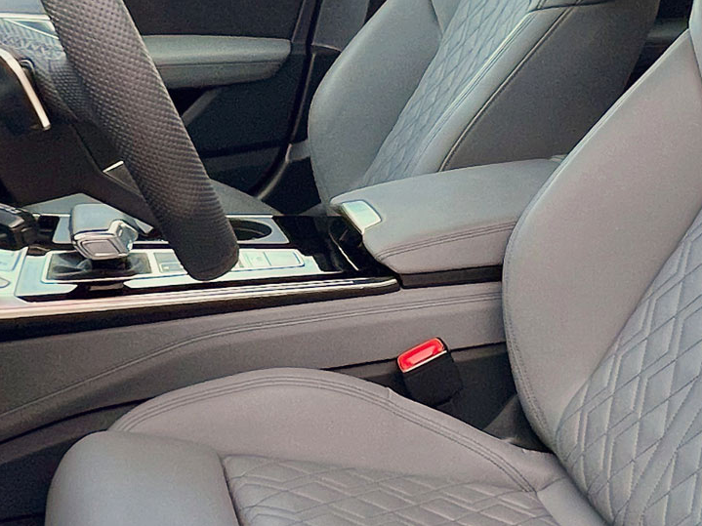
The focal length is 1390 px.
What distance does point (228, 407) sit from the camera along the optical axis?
150 cm

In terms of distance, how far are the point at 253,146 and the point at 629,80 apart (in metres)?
0.85

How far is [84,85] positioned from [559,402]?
66 centimetres

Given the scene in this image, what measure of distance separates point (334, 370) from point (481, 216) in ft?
0.94

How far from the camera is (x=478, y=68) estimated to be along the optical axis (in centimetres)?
218

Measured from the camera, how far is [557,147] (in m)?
2.18

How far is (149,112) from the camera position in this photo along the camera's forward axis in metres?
1.12

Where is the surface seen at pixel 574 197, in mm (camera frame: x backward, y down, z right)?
(-1473, -70, 238)

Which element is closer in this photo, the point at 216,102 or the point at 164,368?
the point at 164,368

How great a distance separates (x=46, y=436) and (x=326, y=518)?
18.5 inches

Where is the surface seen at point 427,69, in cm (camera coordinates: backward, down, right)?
(-246, -34, 14)

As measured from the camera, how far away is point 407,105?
8.02ft

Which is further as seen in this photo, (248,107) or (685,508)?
(248,107)

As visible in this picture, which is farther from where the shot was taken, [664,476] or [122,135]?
[664,476]

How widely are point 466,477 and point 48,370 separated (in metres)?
0.52

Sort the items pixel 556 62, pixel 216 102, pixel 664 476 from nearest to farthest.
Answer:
pixel 664 476 → pixel 556 62 → pixel 216 102

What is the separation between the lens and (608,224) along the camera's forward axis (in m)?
1.48

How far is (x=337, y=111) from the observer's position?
249 cm

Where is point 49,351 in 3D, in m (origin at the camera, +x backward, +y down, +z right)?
(-1.67, 0.11, -0.36)

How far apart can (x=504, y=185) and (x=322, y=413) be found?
535 millimetres

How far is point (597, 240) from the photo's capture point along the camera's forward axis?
1.48 meters

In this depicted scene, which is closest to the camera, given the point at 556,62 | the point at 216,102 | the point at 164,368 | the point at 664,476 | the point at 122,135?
the point at 122,135

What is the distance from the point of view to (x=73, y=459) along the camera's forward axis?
1.40 meters
